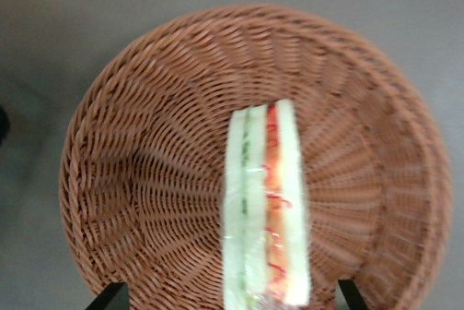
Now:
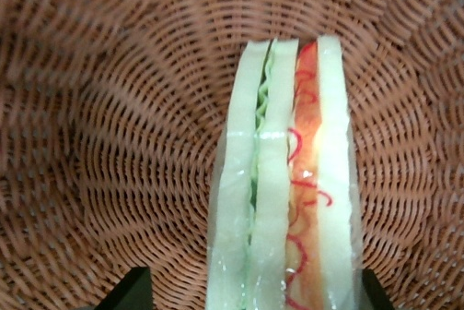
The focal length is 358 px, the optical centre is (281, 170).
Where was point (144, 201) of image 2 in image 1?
[183, 224]
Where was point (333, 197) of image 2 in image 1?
[291, 202]
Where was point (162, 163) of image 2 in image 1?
[191, 197]
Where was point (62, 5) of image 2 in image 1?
[119, 110]
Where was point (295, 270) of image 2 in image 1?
[270, 247]
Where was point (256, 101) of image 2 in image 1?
[242, 150]
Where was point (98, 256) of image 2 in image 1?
[158, 267]
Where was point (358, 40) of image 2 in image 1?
[308, 95]
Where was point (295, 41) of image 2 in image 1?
[264, 105]
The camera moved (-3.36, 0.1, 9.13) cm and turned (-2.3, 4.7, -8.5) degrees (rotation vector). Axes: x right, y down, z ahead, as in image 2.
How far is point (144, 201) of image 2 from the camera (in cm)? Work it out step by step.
In image 1: (183, 224)
Lens distortion: small
Without the rotation = (183, 224) rotated by (2.3, -4.7, 8.5) degrees = (145, 193)
Parallax in y = 193 - 201 = -8 px, too small to triangulate
Estimated depth ~ 21.8 cm
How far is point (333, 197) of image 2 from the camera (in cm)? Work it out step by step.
In image 1: (291, 202)
Lens distortion: small
Without the rotation = (291, 202) rotated by (2.3, -4.7, 8.5) degrees = (258, 187)
Parallax in x = 258 - 333 = -75 px
Pixels from centre = 258 - 281 = -23 px
Depth = (focal length * move right - pixels from centre * move ahead) / parallax = (358 * (-3.36) - (-23) * 9.13) / (-75) = (-1202.88 - (-209.99)) / (-75) = -992.89 / (-75) = 13.2 cm
